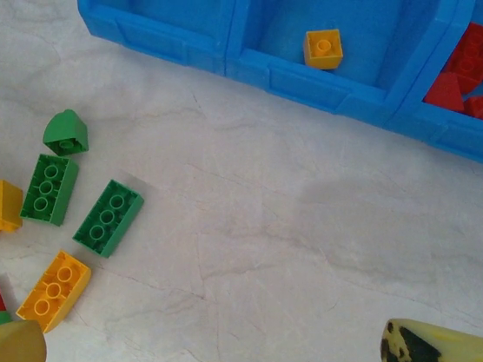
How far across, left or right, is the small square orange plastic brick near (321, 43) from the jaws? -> Right by 11.1 centimetres.
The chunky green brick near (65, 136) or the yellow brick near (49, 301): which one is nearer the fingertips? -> The yellow brick.
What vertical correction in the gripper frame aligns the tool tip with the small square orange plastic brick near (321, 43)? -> Up by 7.2 centimetres.
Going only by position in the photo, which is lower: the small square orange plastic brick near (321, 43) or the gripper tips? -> The gripper tips.
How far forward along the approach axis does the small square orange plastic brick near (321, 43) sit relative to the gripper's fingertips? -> 30.8 centimetres.
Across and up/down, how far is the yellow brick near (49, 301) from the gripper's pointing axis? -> Left by 13.5 centimetres, then down by 12.4 centimetres.
